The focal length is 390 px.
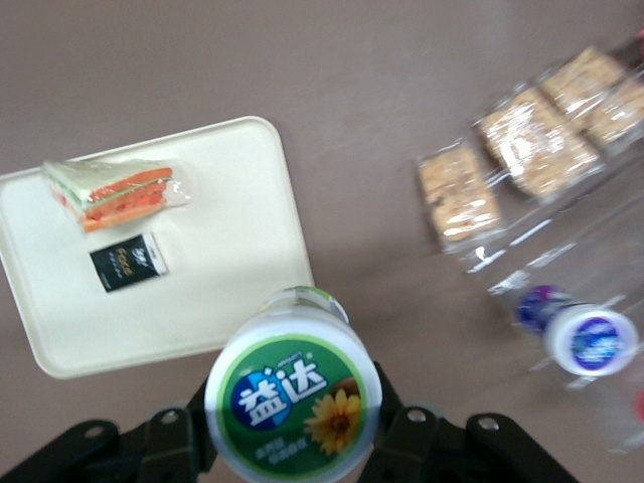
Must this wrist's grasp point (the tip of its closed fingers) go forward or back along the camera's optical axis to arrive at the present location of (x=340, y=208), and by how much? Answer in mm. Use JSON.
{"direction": "forward", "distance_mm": 308}

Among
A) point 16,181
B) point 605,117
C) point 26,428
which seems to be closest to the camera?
point 605,117

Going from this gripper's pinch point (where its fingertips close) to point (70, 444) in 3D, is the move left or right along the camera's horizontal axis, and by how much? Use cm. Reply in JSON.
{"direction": "left", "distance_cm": 5.3}

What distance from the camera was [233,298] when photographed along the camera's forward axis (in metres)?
0.485

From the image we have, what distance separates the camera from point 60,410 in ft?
1.718

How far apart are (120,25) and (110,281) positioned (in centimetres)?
30.0

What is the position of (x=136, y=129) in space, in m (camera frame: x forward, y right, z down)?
(0.463, -0.228, -0.136)

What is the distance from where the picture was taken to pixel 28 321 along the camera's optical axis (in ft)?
1.657

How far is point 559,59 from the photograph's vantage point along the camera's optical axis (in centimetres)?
42.5

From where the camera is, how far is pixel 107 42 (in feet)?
1.477

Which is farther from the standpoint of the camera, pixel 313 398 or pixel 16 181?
pixel 16 181

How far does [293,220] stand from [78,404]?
0.389m

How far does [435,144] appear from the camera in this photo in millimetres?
446

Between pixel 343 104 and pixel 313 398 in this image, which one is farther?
pixel 343 104

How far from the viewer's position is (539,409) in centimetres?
48.3

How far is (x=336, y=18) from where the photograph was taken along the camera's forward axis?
432 mm

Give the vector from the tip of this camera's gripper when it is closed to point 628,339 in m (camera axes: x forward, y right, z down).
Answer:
(0.140, 0.241, 0.022)

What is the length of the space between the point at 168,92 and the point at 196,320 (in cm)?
28.0

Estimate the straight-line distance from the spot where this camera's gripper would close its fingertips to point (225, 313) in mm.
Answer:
355

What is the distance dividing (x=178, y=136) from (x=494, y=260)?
0.403 meters

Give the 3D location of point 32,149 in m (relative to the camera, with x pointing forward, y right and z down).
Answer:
(0.474, -0.363, -0.115)

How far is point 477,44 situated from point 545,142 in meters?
0.134

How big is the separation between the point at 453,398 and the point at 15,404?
1.927 ft

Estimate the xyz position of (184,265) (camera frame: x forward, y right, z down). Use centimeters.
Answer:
(48.3, -17.7, 2.9)

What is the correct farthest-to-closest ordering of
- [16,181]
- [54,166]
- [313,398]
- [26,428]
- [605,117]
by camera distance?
[26,428] → [16,181] → [54,166] → [605,117] → [313,398]

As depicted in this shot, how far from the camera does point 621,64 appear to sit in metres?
0.422

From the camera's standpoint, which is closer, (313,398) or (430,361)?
(313,398)
